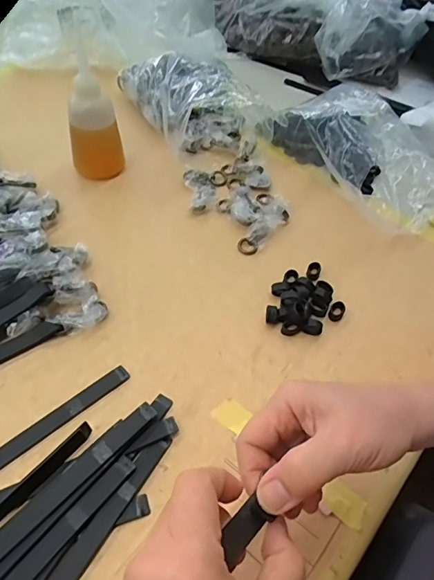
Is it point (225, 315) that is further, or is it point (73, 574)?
point (225, 315)

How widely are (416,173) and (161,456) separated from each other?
48.5cm

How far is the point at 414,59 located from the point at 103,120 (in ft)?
1.925

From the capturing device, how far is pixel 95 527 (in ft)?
1.047

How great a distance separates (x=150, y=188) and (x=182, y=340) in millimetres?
239

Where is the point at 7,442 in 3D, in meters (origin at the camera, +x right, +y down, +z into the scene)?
(-0.173, 0.126, 0.357)

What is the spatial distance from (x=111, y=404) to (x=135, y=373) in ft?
0.118

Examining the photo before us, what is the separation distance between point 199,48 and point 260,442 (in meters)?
0.637

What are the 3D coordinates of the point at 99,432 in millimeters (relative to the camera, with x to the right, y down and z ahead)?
(-99, 121, 366)

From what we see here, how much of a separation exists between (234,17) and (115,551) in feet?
2.911

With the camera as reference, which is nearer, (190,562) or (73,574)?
(190,562)

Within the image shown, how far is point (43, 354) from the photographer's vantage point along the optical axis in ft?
1.346

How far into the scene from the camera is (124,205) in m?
0.553

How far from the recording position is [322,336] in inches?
17.13

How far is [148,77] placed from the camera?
0.643m

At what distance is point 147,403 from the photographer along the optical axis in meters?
0.370

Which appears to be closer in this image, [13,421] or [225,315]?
[13,421]

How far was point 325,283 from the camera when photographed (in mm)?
471

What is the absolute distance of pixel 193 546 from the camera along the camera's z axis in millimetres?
194

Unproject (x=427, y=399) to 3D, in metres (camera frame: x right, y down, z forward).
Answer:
(0.135, 0.070, 0.276)

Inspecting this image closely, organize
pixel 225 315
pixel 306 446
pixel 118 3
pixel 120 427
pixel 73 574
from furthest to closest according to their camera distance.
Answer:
1. pixel 118 3
2. pixel 225 315
3. pixel 120 427
4. pixel 73 574
5. pixel 306 446

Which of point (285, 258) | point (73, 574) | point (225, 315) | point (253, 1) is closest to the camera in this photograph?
point (73, 574)

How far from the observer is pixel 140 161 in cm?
60.1
